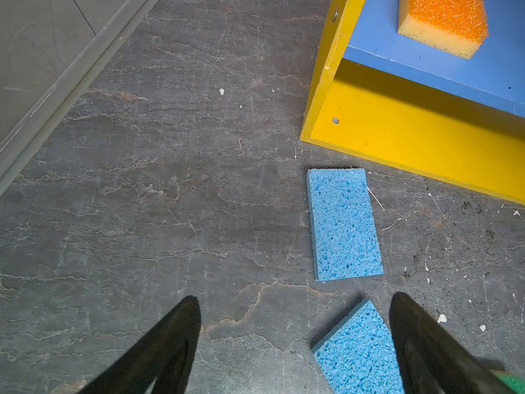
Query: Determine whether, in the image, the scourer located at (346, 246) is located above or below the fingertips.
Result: In the image, the scourer located at (346, 246) is above the fingertips.
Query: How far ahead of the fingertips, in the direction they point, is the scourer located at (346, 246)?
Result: Along where the gripper points, the separation between its tips and the scourer located at (346, 246) is 138 mm.
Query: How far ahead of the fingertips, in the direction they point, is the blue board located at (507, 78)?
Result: Along where the gripper points, the separation between its tips and the blue board located at (507, 78) is 159 mm.
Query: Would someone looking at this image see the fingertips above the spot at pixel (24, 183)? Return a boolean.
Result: False.
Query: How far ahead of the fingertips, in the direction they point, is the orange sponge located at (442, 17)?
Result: Along where the gripper points, the separation between its tips and the orange sponge located at (442, 17) is 164 mm.
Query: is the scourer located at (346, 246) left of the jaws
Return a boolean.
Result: False
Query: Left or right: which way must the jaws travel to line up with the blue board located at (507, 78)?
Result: To center on the blue board located at (507, 78), the arm must translate right.
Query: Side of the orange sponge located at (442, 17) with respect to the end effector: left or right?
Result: The side of the gripper that the orange sponge located at (442, 17) is on is the right.
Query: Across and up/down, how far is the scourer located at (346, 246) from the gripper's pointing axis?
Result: To line the gripper up with the scourer located at (346, 246) in its own frame, it should move 59 mm to the right and 90 mm down.
